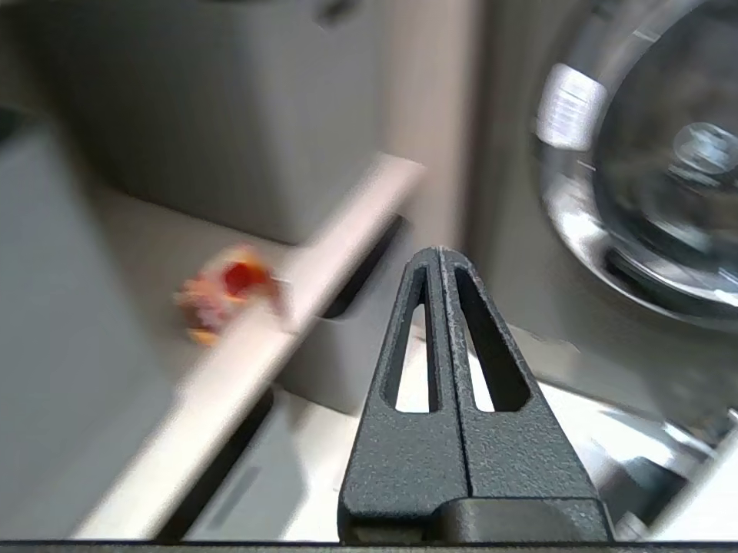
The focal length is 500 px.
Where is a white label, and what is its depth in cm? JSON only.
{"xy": [573, 94], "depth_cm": 60.4}
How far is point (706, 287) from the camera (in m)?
0.683
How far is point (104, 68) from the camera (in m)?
0.567
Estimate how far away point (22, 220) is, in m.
0.285
